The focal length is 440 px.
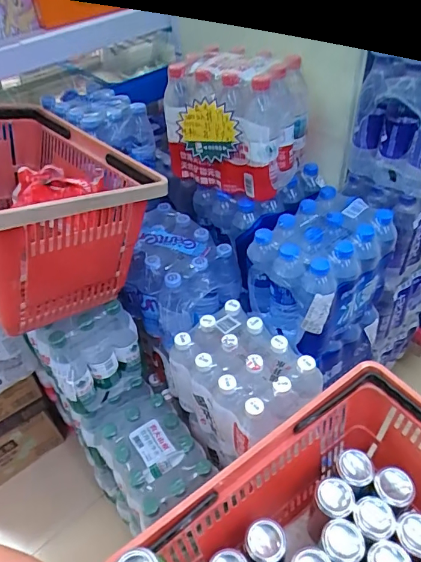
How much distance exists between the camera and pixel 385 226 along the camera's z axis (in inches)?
32.80

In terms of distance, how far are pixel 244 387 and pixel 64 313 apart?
359mm

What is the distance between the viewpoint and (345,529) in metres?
0.608

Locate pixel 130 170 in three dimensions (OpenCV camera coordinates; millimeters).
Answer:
(-156, -215, 849)

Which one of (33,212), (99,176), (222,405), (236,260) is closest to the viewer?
(33,212)

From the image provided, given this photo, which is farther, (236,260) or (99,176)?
(236,260)

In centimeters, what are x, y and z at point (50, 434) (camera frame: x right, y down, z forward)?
(-50.7, 48.7, 138.2)

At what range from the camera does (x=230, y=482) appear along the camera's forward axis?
0.581 metres

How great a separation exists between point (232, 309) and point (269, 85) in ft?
1.357

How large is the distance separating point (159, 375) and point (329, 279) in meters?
0.554

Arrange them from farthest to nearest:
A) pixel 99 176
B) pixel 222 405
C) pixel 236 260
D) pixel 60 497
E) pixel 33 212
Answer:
pixel 60 497
pixel 236 260
pixel 99 176
pixel 222 405
pixel 33 212

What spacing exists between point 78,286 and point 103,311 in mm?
82

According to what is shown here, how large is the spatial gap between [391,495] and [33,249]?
2.120ft

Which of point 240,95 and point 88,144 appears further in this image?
point 88,144

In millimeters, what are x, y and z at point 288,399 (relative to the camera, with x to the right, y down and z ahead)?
(133, 201, 736)

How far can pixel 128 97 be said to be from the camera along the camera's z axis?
1002mm

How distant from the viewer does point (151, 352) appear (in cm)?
104.9

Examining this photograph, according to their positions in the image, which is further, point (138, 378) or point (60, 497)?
point (60, 497)

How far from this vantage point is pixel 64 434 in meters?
1.414

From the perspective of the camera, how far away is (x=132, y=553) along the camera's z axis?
48.1cm

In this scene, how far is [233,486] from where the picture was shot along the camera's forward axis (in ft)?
1.920

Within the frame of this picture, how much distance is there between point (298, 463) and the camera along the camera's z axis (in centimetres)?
66.9

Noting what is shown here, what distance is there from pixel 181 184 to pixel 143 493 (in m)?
0.663
